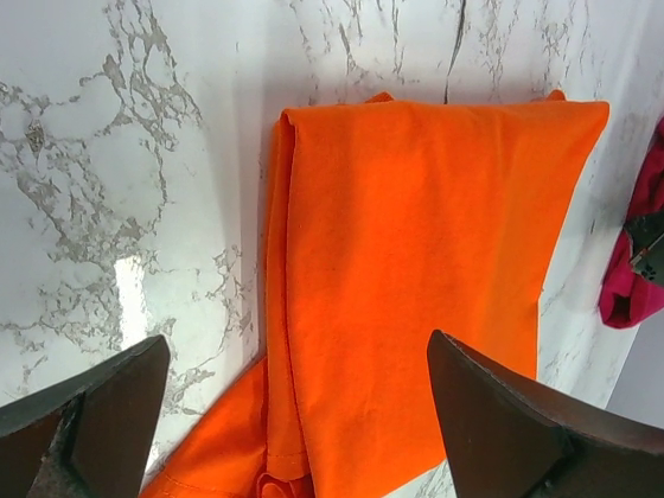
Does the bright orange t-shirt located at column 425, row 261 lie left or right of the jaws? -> right
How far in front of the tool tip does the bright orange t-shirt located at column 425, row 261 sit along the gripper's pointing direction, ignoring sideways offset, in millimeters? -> 60
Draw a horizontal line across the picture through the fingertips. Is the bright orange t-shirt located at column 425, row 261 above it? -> yes
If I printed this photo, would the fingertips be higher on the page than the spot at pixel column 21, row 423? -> yes
